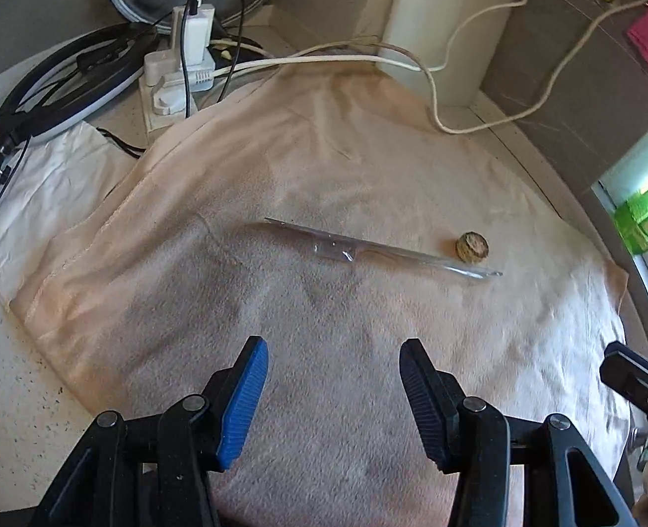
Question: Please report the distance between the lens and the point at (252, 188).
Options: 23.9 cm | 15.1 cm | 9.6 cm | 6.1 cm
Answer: 23.9 cm

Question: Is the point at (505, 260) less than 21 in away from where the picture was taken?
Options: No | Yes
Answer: Yes

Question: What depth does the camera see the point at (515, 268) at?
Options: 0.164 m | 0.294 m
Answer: 0.294 m

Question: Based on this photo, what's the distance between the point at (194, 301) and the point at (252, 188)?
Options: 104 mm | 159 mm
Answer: 104 mm

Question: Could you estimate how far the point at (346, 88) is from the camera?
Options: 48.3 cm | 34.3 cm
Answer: 34.3 cm

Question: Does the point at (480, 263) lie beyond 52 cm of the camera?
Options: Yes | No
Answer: No

